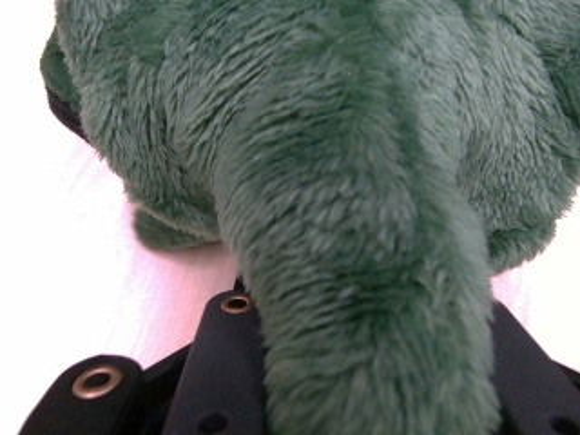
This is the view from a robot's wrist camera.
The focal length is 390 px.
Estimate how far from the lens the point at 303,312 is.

Close to 6.3 cm.

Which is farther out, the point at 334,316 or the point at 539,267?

The point at 539,267 is farther.

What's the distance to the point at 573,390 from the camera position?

I'd estimate 5.9 cm.

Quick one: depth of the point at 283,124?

6.8 cm, roughly.

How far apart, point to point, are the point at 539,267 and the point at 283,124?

About 16.3 cm, straight-line.

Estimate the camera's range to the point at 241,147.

Its depth is about 7.0 cm.

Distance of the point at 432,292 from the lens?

It's 6.0 cm away.

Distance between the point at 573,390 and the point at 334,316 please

Roughly 3.9 cm in a straight line.

